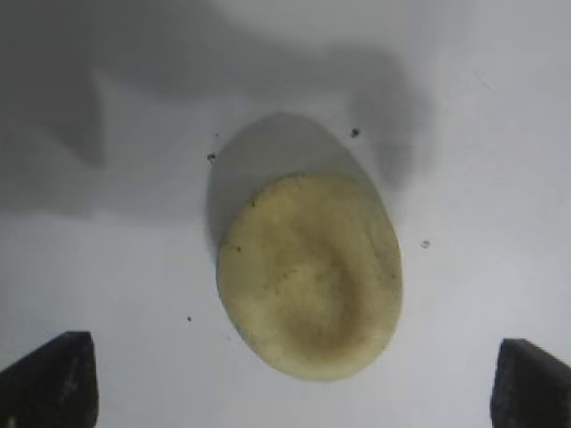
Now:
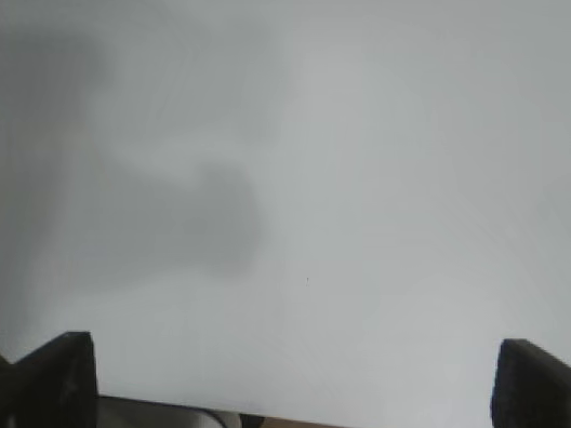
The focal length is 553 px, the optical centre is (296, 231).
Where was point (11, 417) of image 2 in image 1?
on the gripper
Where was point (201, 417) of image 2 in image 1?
out of view
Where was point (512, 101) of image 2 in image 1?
out of view
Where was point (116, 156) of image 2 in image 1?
out of view
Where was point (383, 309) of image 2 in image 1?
out of view
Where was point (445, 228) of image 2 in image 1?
out of view
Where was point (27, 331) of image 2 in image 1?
out of view
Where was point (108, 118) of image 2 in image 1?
out of view
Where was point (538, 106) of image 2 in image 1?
out of view
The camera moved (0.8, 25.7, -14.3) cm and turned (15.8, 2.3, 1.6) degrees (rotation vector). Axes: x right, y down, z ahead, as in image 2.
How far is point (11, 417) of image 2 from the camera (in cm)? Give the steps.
In image 1: it moves with the camera, so can't triangulate
Depth by eye ≈ 8.8 cm
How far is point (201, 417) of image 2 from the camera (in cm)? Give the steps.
In image 1: out of view, so can't triangulate
Depth by eye ≈ 34.6 cm
